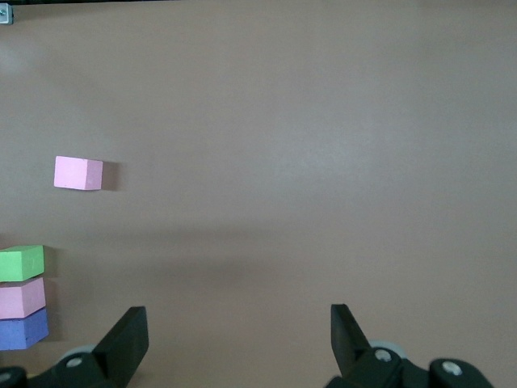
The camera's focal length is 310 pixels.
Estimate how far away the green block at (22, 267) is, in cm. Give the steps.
Real size: about 7.0 cm
Edges: (22, 246), (22, 280)
Apparent size = 280 - 246 = 34 px
Distance = focal length * real size / apparent size = 310 * 7.0 / 34 = 63.8 cm
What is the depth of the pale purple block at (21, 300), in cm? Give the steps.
Real size: about 7.0 cm
Edges: (19, 282), (24, 317)
Apparent size = sqrt((24 - 19)^2 + (317 - 282)^2) = 35 px
Distance = focal length * real size / apparent size = 310 * 7.0 / 35 = 62.0 cm
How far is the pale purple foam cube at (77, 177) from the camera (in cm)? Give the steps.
Real size: about 5.8 cm
Edges: (76, 188), (80, 158)
Apparent size = sqrt((80 - 76)^2 + (188 - 158)^2) = 30 px
Distance = focal length * real size / apparent size = 310 * 5.8 / 30 = 59.9 cm
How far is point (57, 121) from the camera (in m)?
0.659
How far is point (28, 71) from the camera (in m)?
0.658
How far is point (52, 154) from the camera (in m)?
0.661
